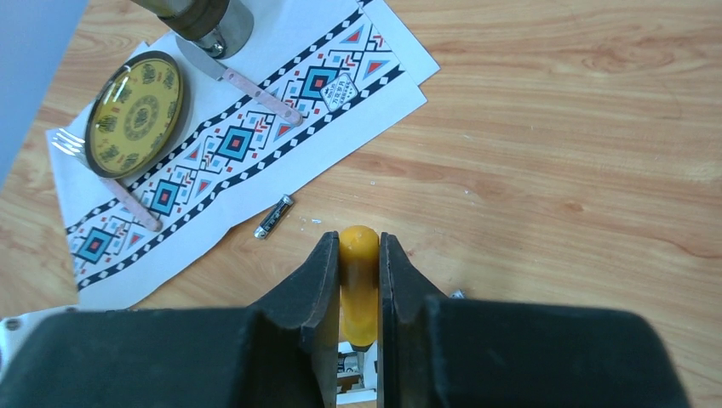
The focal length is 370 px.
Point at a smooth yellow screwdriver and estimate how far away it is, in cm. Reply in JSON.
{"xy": [357, 238], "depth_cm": 12.9}
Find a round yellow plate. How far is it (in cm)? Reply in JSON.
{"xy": [136, 108], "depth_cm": 41.3}
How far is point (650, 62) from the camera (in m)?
0.22
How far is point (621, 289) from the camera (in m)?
0.20
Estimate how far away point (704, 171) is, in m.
0.20
